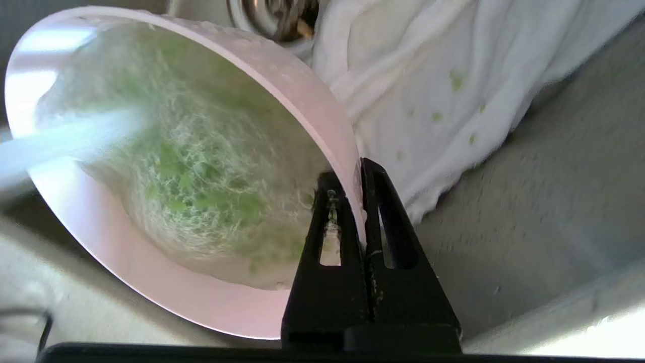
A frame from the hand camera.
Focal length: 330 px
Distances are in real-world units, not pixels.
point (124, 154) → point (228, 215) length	0.057m
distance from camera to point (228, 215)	0.161m
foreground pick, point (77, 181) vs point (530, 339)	point (77, 181)
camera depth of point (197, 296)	0.173m
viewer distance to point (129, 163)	0.159m
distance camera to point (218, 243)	0.171m
